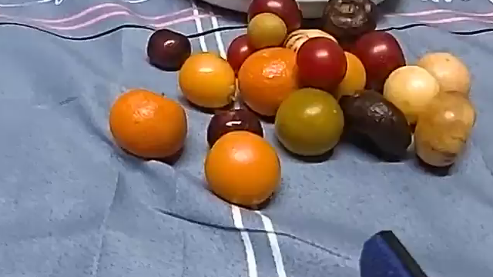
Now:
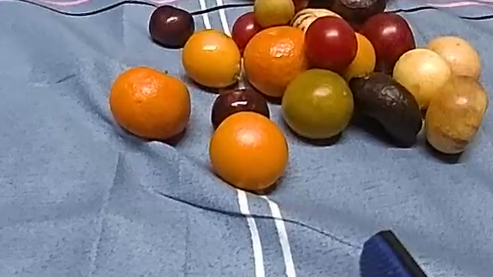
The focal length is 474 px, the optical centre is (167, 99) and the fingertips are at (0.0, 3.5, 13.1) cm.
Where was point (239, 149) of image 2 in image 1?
[233, 167]
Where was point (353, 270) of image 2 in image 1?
out of view
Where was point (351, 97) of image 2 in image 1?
[341, 114]
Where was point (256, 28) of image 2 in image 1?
[249, 49]
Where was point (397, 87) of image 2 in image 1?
[386, 103]
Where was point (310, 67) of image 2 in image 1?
[301, 86]
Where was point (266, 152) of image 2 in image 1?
[259, 169]
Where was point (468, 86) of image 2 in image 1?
[456, 101]
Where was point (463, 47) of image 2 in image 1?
[452, 62]
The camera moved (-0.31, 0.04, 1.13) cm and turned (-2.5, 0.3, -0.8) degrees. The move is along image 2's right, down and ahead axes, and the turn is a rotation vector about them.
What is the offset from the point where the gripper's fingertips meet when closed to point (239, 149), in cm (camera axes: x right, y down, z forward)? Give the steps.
Same point in image 1: (233, 167)
Lens distortion: small
Without the rotation = (233, 167) rotated by (2.5, -0.3, 0.8) degrees = (229, 147)
Parallax in x = 229 - 239 = -10 px
Pixels from centre = 229 - 167 = 62 px
Depth = (focal length * move right - pixels from centre * move ahead) / parallax = (474 * (-0.31) - 62 * 1.13) / (-10) = (-146.94 - 70.06) / (-10) = -217 / (-10) = 21.7 cm
Right of the camera = (x - centre x) * depth / focal length = (239 - 167) * 21.7 / 474 = 3.3 cm
Down from the camera = (y - centre y) * depth / focal length = (149 - 99) * 21.7 / 474 = 2.3 cm
Offset = (right, down, depth) - fingertips = (3.3, 2.3, 21.7) - (0.0, 3.5, 13.1) = (3.3, -1.2, 8.6) cm
Between the fingers? no
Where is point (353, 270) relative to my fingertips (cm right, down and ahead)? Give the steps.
Same point in image 1: out of view, so can't triangulate
Estimated depth ~ 18.4 cm
Right of the camera ~ 8.1 cm
Down from the camera ~ 7.4 cm
Offset = (right, down, depth) - fingertips = (8.1, 7.4, 18.4) - (0.0, 3.5, 13.1) = (8.1, 3.9, 5.3) cm
Between the fingers? no
